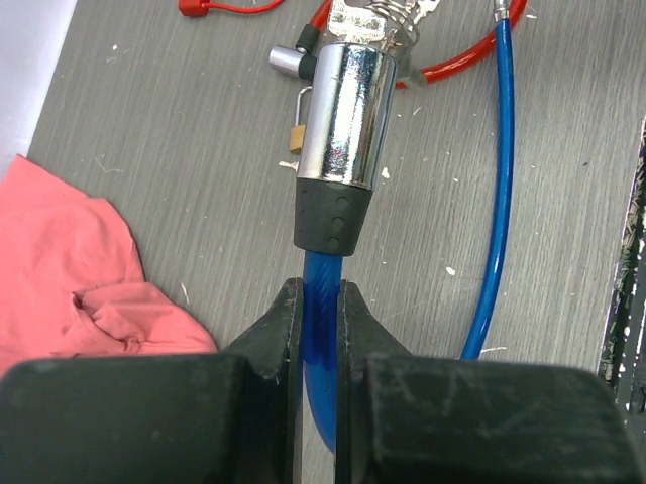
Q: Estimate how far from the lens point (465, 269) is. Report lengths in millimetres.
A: 328 mm
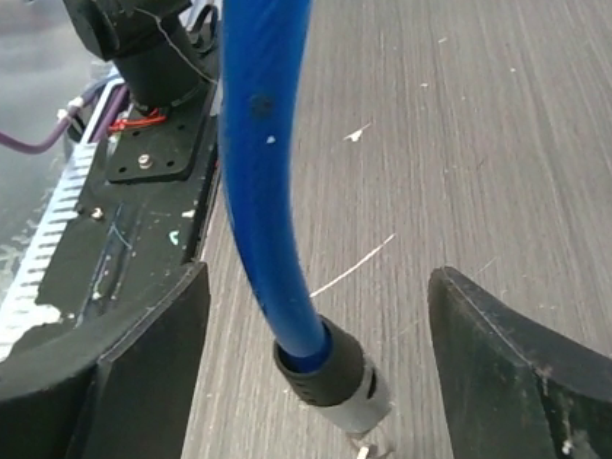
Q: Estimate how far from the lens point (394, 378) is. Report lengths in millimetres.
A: 296 mm
